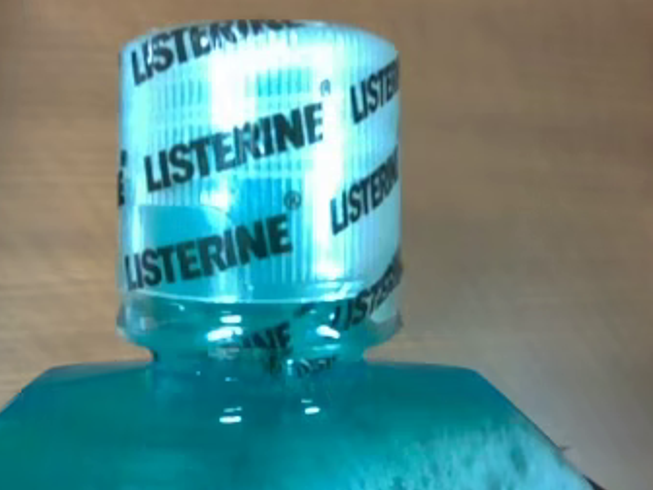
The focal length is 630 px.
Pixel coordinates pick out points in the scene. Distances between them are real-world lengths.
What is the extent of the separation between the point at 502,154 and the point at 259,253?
0.558 feet

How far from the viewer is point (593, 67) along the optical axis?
24.5 centimetres

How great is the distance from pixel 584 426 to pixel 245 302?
17.8 centimetres

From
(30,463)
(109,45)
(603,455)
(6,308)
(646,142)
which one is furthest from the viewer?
(646,142)

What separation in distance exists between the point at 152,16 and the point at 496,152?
12.4 cm

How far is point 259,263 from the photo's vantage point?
72mm

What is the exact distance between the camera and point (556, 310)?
22.0 centimetres

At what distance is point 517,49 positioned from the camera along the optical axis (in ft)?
0.773

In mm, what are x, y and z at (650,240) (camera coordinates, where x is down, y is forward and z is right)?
(-2, 237, 115)

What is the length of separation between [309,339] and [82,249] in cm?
12.2

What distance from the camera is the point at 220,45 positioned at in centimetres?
7.2

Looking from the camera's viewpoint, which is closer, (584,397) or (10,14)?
(10,14)

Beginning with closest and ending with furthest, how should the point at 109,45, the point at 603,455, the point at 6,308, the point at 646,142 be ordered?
the point at 6,308
the point at 109,45
the point at 603,455
the point at 646,142

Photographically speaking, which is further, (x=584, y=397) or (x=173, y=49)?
(x=584, y=397)

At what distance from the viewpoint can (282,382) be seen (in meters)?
0.074

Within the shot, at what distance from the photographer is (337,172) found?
0.075 m

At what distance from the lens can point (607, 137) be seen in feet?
0.789

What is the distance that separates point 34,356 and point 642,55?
24.2 cm

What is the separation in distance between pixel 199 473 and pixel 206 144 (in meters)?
0.036

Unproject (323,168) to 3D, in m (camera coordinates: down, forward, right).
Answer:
(-0.009, 0.075, -0.001)

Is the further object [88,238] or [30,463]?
[88,238]

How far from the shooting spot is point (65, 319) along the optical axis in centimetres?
17.1

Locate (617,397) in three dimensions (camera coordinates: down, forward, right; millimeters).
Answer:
(51, 221, 96)
